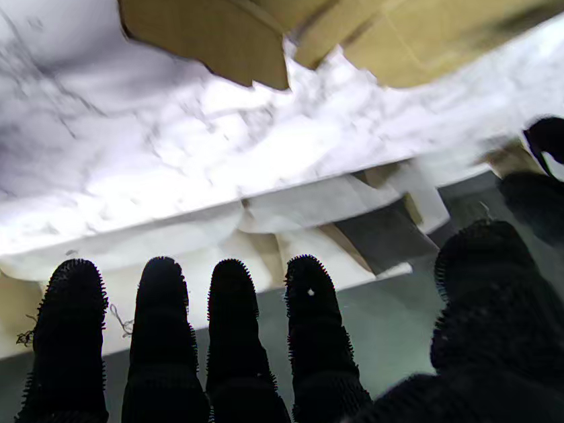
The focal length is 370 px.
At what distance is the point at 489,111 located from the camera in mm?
472

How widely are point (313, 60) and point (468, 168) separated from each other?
93.5cm

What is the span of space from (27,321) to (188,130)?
53.7 centimetres

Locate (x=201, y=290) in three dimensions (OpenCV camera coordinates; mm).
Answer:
(-148, 143, 661)

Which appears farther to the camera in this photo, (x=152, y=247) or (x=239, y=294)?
(x=152, y=247)

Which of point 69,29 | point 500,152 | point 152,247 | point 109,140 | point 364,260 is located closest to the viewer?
point 69,29

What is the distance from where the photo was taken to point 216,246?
0.697 metres

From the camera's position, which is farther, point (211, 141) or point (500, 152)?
point (500, 152)

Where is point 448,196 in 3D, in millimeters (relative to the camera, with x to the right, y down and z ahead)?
(429, -39, 1007)

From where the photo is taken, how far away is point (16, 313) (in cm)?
56.4

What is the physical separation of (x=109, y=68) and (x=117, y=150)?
85 millimetres

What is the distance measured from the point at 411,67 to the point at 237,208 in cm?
50.0

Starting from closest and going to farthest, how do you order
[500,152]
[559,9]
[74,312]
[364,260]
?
[74,312] → [559,9] → [364,260] → [500,152]

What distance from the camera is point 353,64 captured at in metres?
0.229

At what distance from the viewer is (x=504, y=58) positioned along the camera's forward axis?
316 millimetres

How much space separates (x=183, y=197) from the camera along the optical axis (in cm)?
38.5

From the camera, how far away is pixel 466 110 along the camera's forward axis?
431 mm

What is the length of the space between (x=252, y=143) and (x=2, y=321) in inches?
21.41

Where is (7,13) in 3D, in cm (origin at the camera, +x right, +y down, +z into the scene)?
(-9.1, -6.6, 11.1)

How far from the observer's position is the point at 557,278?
1.002 metres

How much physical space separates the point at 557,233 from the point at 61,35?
0.241 metres

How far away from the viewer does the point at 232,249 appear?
0.704 metres

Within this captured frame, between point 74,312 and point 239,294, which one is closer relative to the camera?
point 74,312
